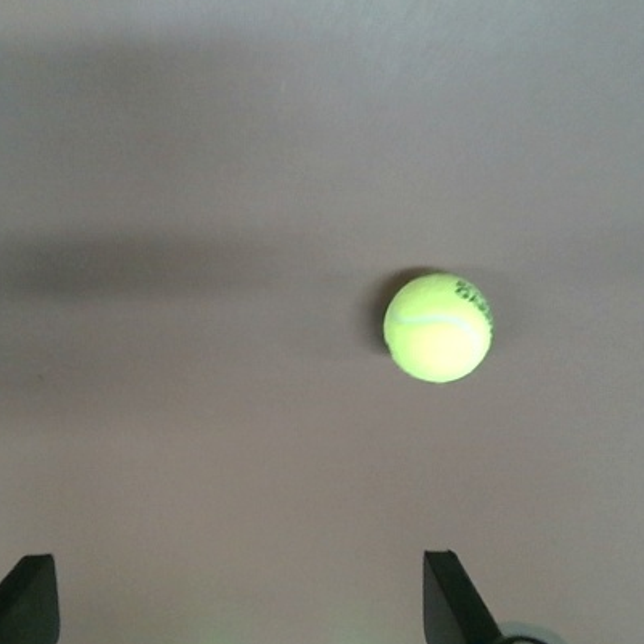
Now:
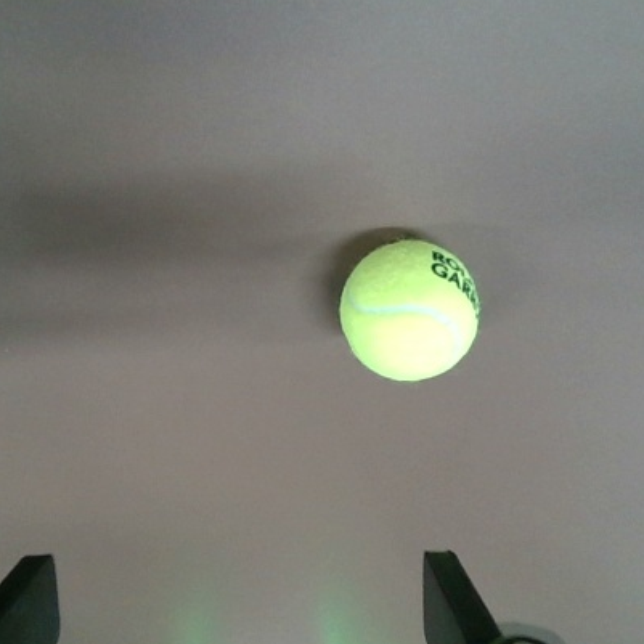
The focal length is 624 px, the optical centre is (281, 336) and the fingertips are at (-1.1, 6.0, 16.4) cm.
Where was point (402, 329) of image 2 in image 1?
[433, 335]
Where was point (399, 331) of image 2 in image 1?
[431, 336]
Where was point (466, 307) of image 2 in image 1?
[482, 322]
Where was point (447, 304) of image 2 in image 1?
[469, 316]
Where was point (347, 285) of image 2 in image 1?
[391, 304]
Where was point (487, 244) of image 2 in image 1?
[495, 285]
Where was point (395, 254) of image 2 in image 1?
[428, 281]
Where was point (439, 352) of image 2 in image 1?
[462, 355]
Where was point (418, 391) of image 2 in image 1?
[436, 404]
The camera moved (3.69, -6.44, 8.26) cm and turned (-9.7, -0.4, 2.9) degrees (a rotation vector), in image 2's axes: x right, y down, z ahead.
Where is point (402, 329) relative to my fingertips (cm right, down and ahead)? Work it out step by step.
Match in image 1: (433, 335)
Lens distortion: small
Corrected for the turn = (433, 335) rotated by (9.7, 0.4, -2.9) degrees = (437, 220)
Disparity in y = 220 - 329 = -109 px
Pixels from centre = 220 - 336 = -116 px
Depth = (focal length * move down - pixels from centre * move ahead) / disparity = (624 * (-6.44) - (-116) * 8.26) / (-109) = (-4018.56 - (-958.16)) / (-109) = -3060.4 / (-109) = 28.1 cm
Right of the camera = (x - centre x) * depth / focal length = (402 - 281) * 28.1 / 624 = 5.4 cm
Down from the camera = (y - centre y) * depth / focal length = (329 - 336) * 28.1 / 624 = -0.3 cm
Offset = (right, down, depth) - fingertips = (5.4, -0.3, 28.1) - (-1.1, 6.0, 16.4) = (6.5, -6.3, 11.7) cm
Between the fingers? no
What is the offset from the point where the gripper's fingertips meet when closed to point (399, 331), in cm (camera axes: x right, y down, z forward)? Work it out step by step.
Match in image 1: (431, 336)
Lens distortion: small
Corrected for the turn = (431, 336) rotated by (9.7, 0.4, -2.9) degrees = (435, 221)
Disparity in y = 221 - 331 = -110 px
Pixels from centre = 221 - 336 = -115 px
Depth = (focal length * move down - pixels from centre * move ahead) / disparity = (624 * (-6.44) - (-115) * 8.26) / (-110) = (-4018.56 - (-949.9)) / (-110) = -3068.66 / (-110) = 27.9 cm
Right of the camera = (x - centre x) * depth / focal length = (399 - 281) * 27.9 / 624 = 5.3 cm
Down from the camera = (y - centre y) * depth / focal length = (331 - 336) * 27.9 / 624 = -0.2 cm
Offset = (right, down, depth) - fingertips = (5.3, -0.2, 27.9) - (-1.1, 6.0, 16.4) = (6.4, -6.2, 11.5) cm
Between the fingers? no
